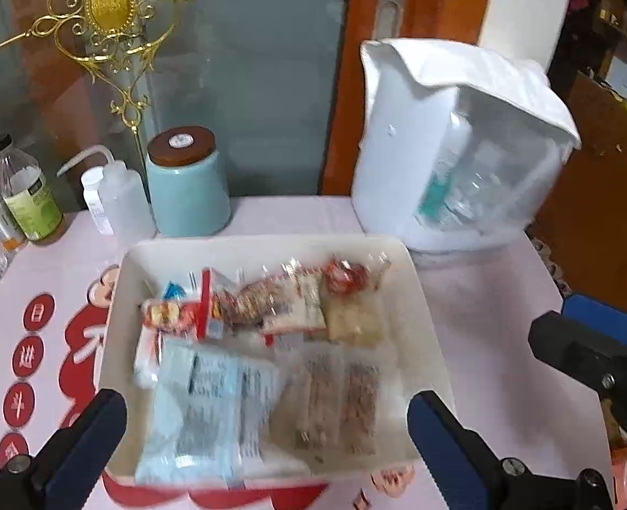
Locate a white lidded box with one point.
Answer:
[457, 158]

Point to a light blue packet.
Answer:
(206,404)

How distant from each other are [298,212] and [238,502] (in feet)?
1.322

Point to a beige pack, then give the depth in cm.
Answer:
(353, 319), 36.2 cm

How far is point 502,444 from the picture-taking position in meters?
0.320

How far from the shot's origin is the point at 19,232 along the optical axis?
38.7cm

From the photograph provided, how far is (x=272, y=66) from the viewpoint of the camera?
1.343 feet

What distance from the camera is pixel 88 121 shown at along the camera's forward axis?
1.285 ft

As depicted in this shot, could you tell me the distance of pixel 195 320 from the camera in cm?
32.0

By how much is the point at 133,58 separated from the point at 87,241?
0.927ft

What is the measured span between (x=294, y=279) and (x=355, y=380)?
0.138 m

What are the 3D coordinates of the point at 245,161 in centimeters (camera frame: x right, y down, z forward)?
(-10.6, -15.4, 52.6)

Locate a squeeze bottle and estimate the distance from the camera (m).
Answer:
[116,201], 0.369 m

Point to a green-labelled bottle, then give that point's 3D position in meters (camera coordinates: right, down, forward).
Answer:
(28, 191), at (-0.388, -0.107, 0.339)

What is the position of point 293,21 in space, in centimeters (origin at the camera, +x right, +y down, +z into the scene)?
(-1.3, -30.6, 36.1)

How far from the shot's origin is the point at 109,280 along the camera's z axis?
0.393 metres

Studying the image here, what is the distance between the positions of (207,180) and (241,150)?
0.442 ft

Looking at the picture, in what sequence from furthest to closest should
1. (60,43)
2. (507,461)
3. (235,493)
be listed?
1. (60,43)
2. (235,493)
3. (507,461)

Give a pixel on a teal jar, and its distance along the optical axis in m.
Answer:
(187,182), 0.379 m

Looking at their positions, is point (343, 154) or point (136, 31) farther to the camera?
point (343, 154)

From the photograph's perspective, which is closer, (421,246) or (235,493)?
(235,493)

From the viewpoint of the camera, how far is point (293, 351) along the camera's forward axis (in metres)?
0.330

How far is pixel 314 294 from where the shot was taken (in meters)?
0.369
